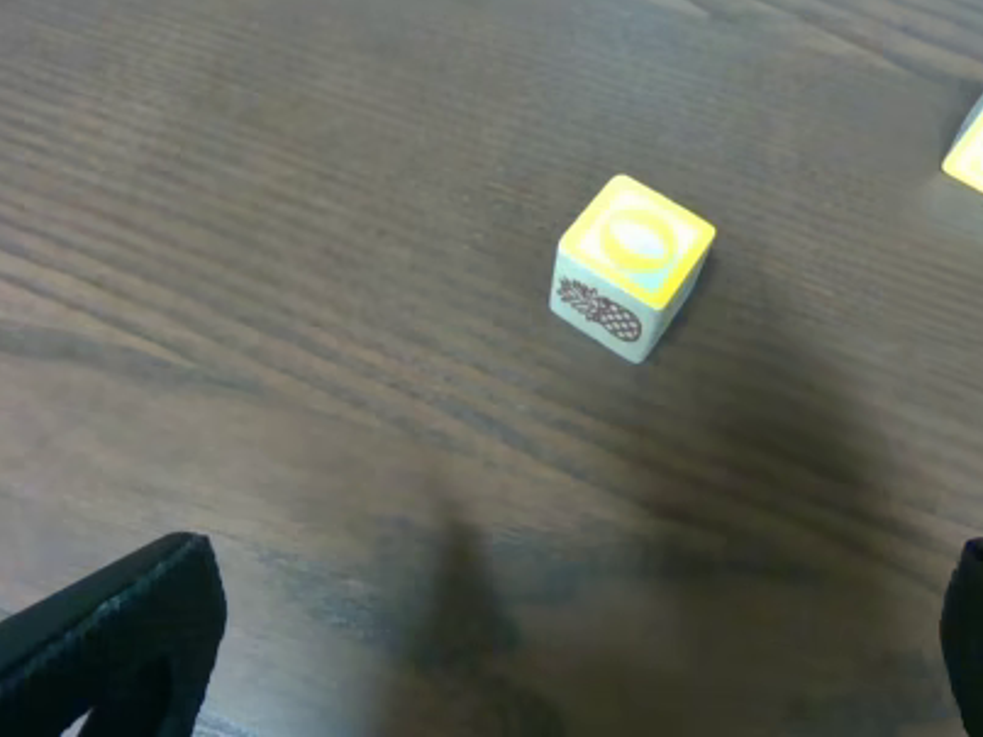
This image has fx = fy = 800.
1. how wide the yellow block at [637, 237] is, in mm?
The yellow block at [637, 237]: about 29 millimeters.
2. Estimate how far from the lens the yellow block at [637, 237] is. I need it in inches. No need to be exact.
8 inches from the camera.
